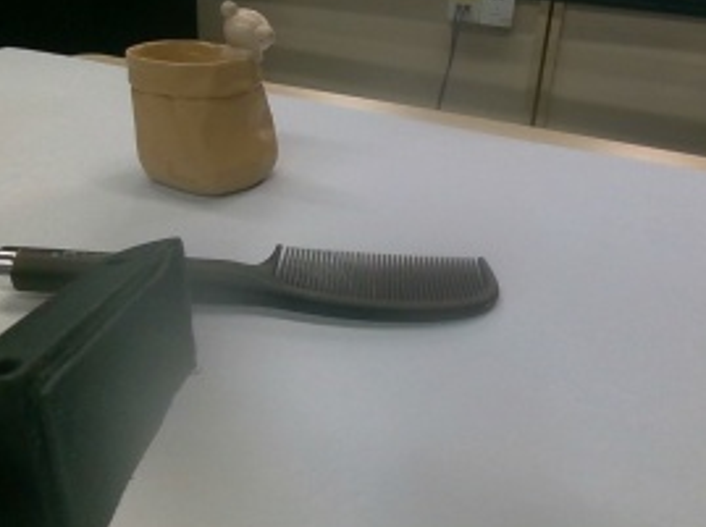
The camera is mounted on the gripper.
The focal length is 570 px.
The tan fabric cup near column 206, row 142 would linger in the frame longest under a pan in which direction, left or right?
left
If this photo were mirrored horizontally, which would appear on the left, the tan fabric cup near column 206, row 142 or the black comb near column 373, row 287?
the black comb
